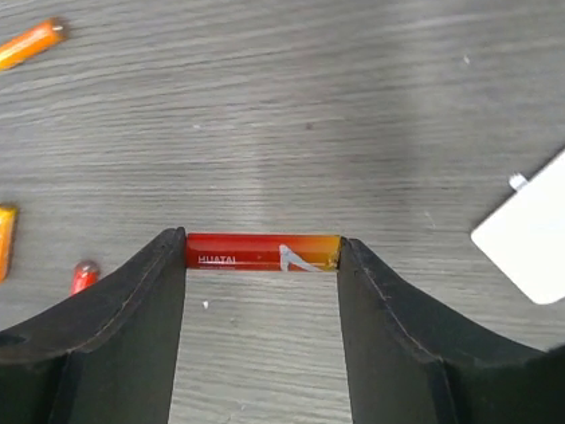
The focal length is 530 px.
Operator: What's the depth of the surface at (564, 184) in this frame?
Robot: 0.167 metres
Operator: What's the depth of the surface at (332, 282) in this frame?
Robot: 0.208 metres
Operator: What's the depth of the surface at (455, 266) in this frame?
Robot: 0.189 metres
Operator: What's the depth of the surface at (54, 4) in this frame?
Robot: 0.227 metres
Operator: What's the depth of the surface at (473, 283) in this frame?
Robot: 0.188 metres
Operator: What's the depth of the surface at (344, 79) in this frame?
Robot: 0.188 metres
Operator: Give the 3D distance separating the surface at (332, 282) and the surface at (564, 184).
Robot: 0.089 metres
